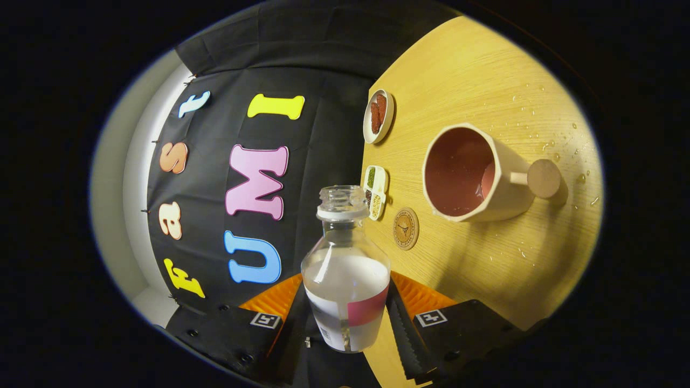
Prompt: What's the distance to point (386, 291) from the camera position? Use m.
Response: Roughly 0.10 metres

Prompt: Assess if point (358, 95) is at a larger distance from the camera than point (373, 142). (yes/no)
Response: Yes

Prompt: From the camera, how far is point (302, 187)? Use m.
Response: Roughly 0.76 metres

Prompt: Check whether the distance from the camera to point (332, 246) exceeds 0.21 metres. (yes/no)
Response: No

